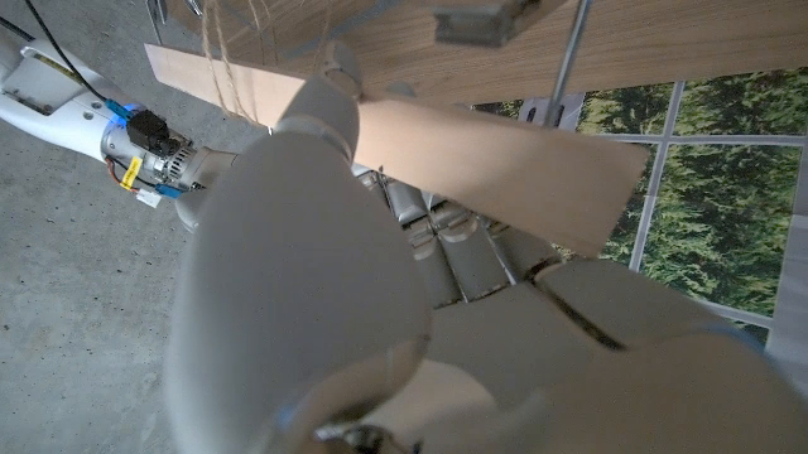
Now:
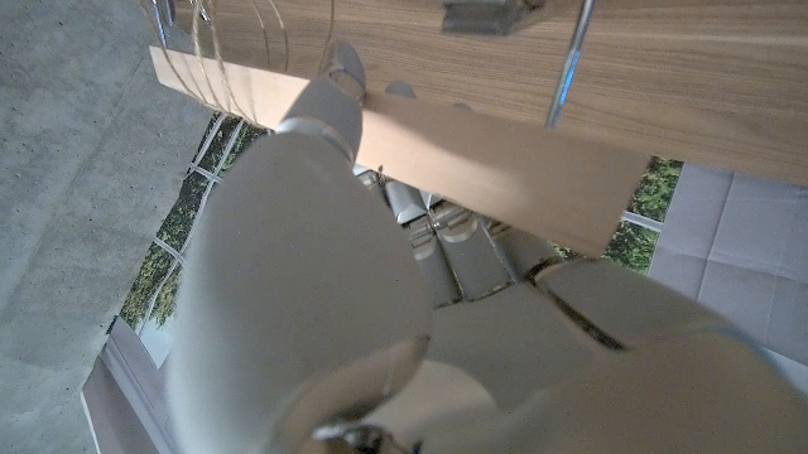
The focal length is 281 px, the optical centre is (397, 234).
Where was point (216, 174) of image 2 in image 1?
hidden
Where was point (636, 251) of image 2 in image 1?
[775, 172]
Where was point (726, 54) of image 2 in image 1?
out of view
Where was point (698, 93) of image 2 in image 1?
out of view
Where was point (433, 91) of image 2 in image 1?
[506, 82]
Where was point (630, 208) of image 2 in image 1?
[756, 131]
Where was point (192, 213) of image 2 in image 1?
hidden
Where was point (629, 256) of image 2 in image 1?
[765, 179]
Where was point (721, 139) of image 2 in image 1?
out of view
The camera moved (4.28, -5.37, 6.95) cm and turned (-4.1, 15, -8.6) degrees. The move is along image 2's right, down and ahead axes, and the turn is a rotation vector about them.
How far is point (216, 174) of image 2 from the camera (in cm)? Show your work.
In image 1: hidden, so can't triangulate
Estimated depth ≈ 70.6 cm
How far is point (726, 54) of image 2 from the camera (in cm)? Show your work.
In image 1: out of view, so can't triangulate
Estimated depth ≈ 24.2 cm
